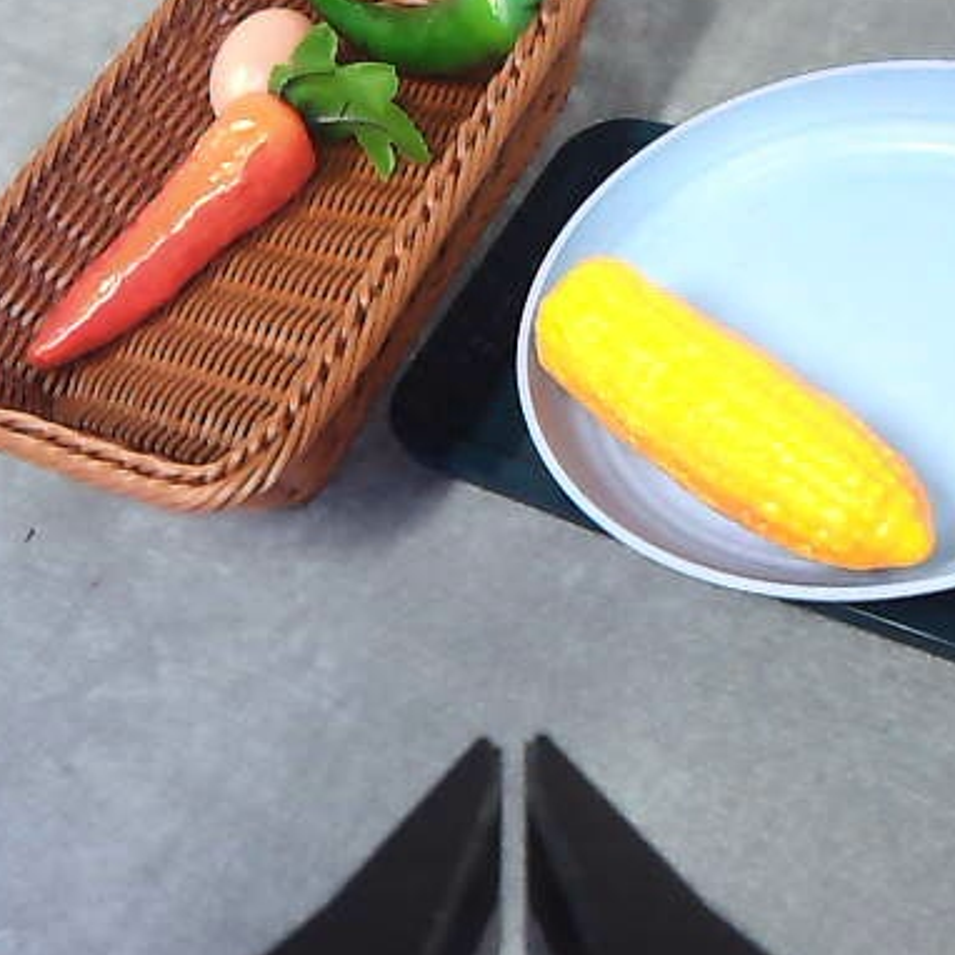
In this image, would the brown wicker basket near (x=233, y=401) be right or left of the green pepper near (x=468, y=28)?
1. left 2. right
1
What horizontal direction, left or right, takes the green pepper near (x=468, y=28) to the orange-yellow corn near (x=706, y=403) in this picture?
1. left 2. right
2
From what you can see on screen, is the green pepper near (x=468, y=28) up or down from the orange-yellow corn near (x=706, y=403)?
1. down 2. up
2
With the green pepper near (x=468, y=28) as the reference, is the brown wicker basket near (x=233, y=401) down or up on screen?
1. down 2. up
1
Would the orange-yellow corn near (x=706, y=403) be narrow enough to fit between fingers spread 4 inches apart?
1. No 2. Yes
2
